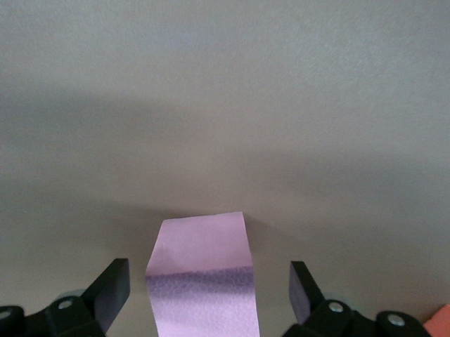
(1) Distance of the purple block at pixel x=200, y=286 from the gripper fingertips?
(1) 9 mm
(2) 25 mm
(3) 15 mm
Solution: (2)
